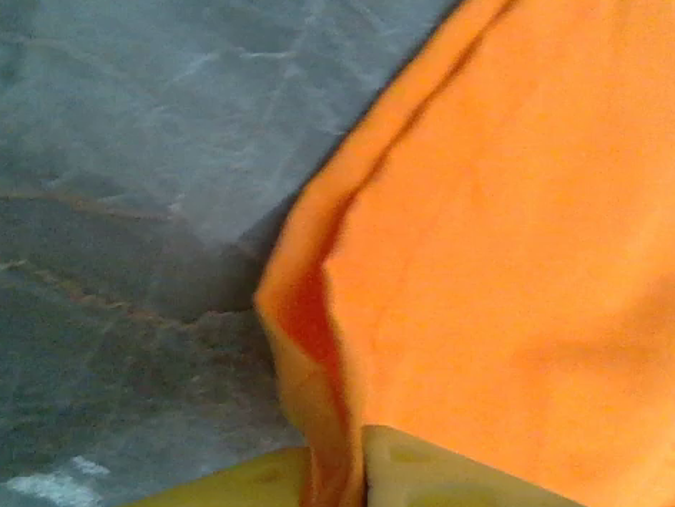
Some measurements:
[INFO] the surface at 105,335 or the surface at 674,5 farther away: surface at 674,5
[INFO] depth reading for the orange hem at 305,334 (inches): 4.0
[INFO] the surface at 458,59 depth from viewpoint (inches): 4.4
